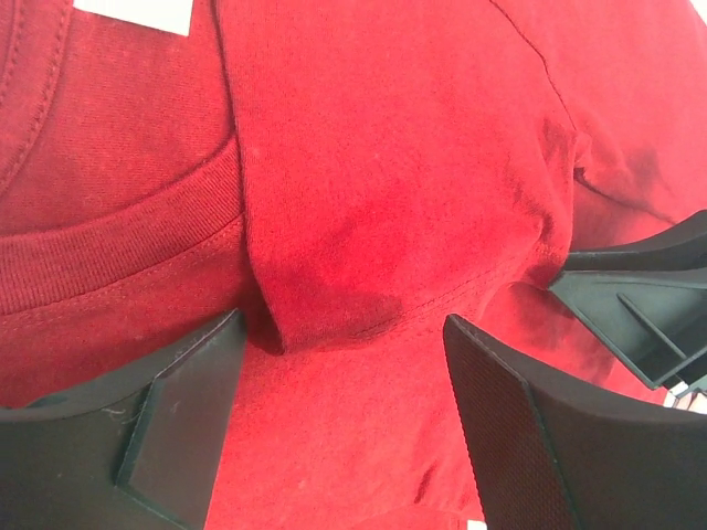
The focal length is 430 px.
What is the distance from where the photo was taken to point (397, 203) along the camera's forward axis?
0.169 m

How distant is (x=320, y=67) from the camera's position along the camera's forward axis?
0.140 m

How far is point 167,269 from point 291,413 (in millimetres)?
82

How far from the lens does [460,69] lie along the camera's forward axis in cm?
17.4

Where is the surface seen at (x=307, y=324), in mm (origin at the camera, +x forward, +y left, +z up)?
(143, 12, -18)

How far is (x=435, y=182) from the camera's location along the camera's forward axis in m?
0.179

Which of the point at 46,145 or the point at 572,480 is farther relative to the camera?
the point at 46,145

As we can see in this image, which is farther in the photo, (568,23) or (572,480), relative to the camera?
(568,23)

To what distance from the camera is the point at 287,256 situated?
144mm

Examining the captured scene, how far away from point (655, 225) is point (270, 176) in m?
0.333

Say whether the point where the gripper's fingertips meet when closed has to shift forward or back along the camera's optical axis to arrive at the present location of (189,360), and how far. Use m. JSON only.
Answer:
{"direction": "back", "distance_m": 0.052}

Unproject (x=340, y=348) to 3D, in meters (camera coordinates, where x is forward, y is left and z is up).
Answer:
(0.163, 0.001, -0.030)

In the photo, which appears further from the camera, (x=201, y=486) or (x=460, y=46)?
(x=460, y=46)

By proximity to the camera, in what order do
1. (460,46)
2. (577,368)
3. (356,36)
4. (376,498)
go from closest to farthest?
(356,36), (460,46), (376,498), (577,368)

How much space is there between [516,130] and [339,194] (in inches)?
3.75

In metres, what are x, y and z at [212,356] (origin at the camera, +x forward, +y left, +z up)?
(0.113, 0.035, -0.023)

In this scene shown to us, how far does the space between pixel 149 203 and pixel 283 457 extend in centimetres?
11.8

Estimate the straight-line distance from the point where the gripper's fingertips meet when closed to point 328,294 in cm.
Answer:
1.0

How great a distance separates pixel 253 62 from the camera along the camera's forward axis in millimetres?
127

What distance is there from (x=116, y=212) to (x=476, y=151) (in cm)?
14.2

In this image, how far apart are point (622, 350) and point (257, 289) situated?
0.674 ft

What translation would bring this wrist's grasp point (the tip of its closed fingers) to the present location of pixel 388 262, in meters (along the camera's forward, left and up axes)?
(0.017, -0.018, 0.021)

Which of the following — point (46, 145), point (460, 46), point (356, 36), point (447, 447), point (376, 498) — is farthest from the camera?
point (447, 447)

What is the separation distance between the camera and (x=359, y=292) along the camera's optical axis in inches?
6.28

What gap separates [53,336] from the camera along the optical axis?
11.7cm

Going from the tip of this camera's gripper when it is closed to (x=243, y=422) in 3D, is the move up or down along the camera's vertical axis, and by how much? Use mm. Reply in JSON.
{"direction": "down", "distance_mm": 40}

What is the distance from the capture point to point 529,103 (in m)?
0.201
